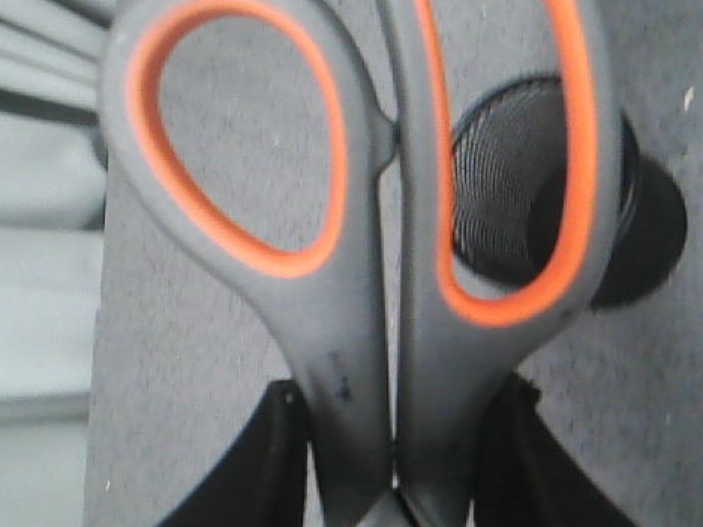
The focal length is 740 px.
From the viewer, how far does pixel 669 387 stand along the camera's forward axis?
0.341m

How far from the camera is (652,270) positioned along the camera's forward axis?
0.344 metres

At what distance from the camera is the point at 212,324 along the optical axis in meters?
0.529

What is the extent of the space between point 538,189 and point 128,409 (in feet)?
1.231

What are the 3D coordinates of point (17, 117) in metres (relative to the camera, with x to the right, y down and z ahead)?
(-0.272, -0.120, 0.622)

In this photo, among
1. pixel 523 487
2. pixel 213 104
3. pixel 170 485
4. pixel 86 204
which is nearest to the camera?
pixel 523 487

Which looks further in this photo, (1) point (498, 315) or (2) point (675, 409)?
(2) point (675, 409)

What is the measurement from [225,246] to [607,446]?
29.8cm

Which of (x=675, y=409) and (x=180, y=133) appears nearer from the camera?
(x=675, y=409)

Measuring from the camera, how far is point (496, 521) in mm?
95

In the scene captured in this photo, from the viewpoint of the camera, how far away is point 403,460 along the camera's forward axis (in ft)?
0.366

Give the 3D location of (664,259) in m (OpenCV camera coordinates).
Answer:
(0.149, -0.002, 0.344)

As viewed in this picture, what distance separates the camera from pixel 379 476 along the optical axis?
11.3 centimetres

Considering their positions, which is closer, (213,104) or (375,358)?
(375,358)

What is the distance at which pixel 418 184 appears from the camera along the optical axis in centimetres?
10.1

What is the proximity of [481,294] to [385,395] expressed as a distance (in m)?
0.293

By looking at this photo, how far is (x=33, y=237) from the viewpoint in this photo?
0.581 m

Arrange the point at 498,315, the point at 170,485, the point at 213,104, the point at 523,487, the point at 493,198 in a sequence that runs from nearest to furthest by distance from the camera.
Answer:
the point at 523,487 < the point at 498,315 < the point at 493,198 < the point at 170,485 < the point at 213,104

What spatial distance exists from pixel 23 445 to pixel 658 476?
17.00 inches

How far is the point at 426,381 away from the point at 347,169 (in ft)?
0.106

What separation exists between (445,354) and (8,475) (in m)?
0.513

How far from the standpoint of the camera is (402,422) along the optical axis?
0.361ft

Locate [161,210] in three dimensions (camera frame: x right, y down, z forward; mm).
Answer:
(-27, -8, 108)
